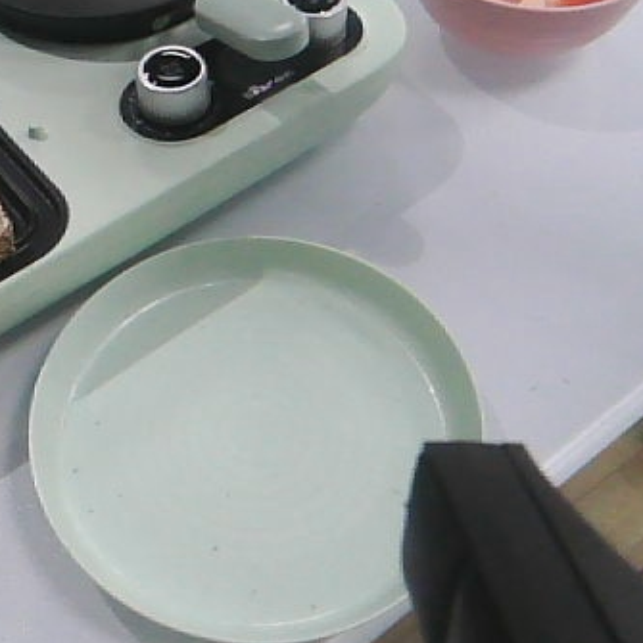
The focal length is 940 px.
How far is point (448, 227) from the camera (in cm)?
46.9
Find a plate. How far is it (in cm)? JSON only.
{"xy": [237, 404], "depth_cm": 40.7}
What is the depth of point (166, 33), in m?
0.467
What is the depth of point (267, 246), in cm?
43.8
